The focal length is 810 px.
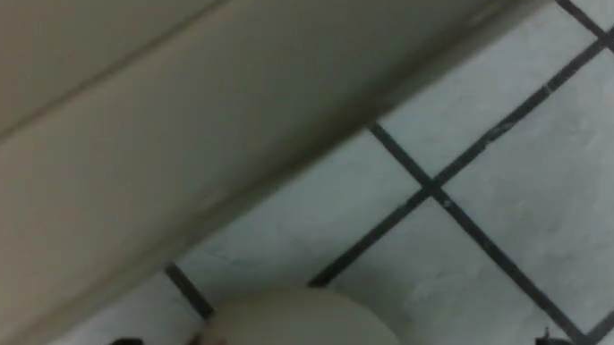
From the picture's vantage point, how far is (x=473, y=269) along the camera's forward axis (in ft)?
0.48

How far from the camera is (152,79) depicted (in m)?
0.07

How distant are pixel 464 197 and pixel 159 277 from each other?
0.06m

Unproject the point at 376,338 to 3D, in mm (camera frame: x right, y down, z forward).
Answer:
(11, 26, 123)

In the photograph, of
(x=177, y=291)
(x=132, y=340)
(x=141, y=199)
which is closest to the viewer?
(x=141, y=199)

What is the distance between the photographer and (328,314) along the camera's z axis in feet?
0.41

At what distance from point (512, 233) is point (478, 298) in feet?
0.05

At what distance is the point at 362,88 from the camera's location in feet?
0.21

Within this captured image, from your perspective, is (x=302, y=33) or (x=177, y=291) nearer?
(x=302, y=33)

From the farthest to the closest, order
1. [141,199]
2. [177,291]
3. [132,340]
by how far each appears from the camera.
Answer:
[177,291] > [132,340] > [141,199]

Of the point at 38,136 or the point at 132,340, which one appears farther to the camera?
the point at 132,340

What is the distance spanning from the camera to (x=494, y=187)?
0.501 feet

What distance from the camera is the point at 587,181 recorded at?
15.2 cm

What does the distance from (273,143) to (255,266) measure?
0.09m

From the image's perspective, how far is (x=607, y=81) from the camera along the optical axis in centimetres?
16.0

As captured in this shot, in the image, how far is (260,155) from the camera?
0.203 ft

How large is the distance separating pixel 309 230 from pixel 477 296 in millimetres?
33

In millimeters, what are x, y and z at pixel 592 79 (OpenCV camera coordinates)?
(57, -18, 160)

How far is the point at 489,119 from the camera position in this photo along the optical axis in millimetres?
158

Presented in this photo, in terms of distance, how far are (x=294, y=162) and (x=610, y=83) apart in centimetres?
11.5

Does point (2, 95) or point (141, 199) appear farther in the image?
point (2, 95)

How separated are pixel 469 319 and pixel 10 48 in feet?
0.35

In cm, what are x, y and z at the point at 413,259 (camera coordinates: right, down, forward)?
(2.0, 1.6, 14.8)
